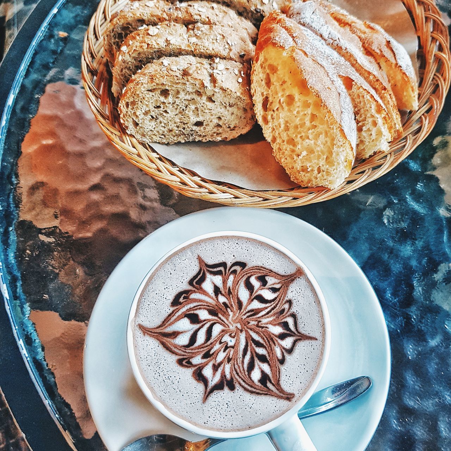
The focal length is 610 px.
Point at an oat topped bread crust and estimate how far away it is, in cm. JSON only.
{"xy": [178, 46], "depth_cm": 34.9}
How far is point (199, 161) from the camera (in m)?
0.367
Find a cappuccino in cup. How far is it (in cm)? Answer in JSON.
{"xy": [228, 333], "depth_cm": 29.4}
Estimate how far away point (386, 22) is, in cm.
39.1
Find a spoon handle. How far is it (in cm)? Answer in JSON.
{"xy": [334, 396], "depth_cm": 32.0}
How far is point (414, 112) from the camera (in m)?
0.372
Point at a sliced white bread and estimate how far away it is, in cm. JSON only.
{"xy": [302, 112], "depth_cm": 33.3}
